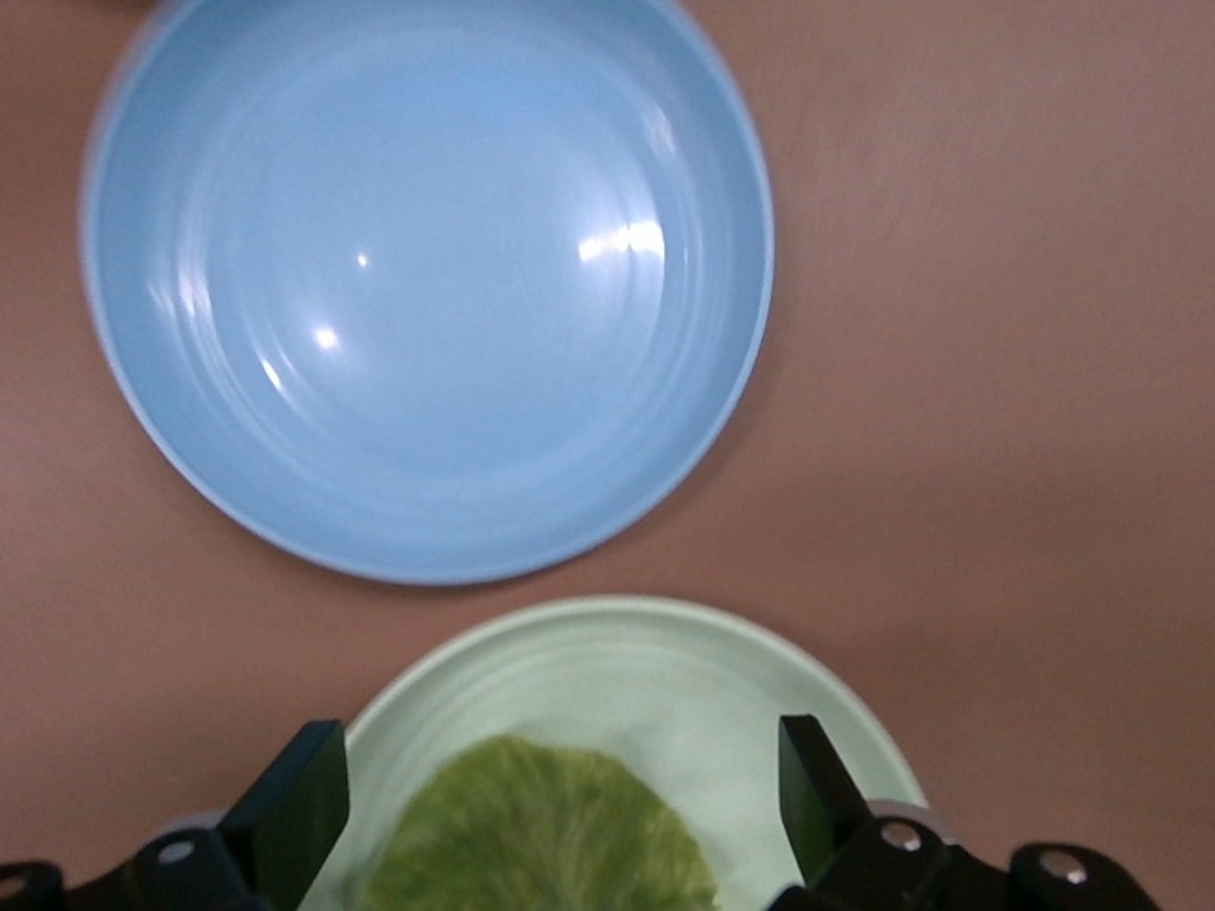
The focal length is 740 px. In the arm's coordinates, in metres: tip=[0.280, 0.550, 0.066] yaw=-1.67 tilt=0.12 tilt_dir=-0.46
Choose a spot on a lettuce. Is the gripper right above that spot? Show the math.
Lettuce: at (542, 834)
Where the gripper would land: (566, 654)
Error right in the picture ≈ -0.008 m
Error up in the picture ≈ -0.051 m
Picture right, in the arm's axes = (cos(yaw), sin(yaw)) = (cos(-1.67), sin(-1.67)) = (-0.099, -0.995)
Picture up, in the arm's axes = (-sin(yaw), cos(yaw)) = (0.995, -0.099)
Move = error right * picture right + error up * picture up = -0.008 * (-0.099, -0.995) + (-0.051) * (0.995, -0.099) = (-0.050, 0.013) m
Target = tip + move = (0.280, 0.550) + (-0.050, 0.013) = (0.230, 0.563) m
Distance to move = sqrt((-0.050)^2 + 0.013^2) = 0.052 m
Lined up (within 0.02 m)? 0.052 >= 0.02, so no
